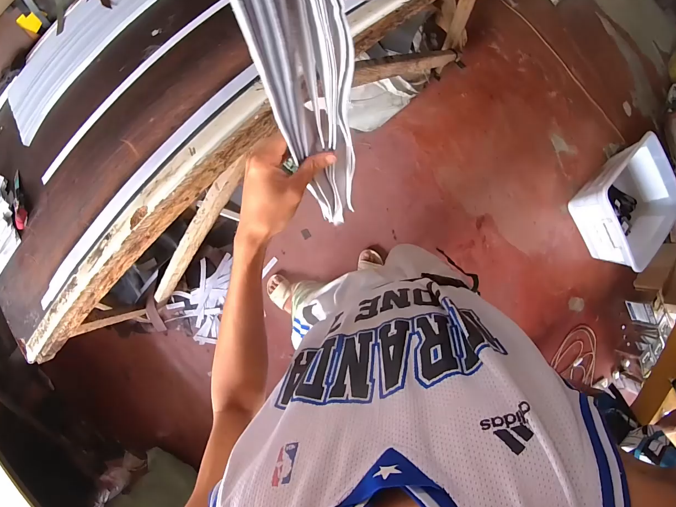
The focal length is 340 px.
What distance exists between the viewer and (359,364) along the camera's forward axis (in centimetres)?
31.2

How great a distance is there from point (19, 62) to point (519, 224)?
79.20 inches

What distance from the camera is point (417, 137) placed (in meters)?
1.414

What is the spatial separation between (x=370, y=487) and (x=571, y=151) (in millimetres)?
1897

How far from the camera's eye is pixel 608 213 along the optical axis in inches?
42.68

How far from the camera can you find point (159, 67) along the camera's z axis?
0.583 meters

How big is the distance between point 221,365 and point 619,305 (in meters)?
2.053

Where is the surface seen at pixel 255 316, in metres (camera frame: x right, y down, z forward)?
(-0.093, 0.072, 0.374)

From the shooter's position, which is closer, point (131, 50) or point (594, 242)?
point (131, 50)

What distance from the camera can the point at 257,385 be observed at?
390mm

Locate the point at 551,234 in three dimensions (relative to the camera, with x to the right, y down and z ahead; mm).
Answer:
(1041, -86, 1417)

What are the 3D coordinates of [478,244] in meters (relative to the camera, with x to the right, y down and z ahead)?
(0.620, -0.035, 1.411)

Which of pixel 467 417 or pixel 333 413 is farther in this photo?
pixel 333 413

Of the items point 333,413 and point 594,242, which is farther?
point 594,242

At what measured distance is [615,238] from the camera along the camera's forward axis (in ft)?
3.649

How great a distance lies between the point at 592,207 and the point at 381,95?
3.467ft

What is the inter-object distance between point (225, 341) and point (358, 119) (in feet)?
3.804

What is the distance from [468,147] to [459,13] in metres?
0.606

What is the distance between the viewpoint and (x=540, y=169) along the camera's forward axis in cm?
142.5

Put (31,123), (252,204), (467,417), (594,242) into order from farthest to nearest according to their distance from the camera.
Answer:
(594,242) → (31,123) → (252,204) → (467,417)

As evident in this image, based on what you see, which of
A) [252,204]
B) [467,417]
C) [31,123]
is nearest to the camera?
[467,417]

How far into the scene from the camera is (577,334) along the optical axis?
1.394 meters

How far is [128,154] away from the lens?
580 millimetres
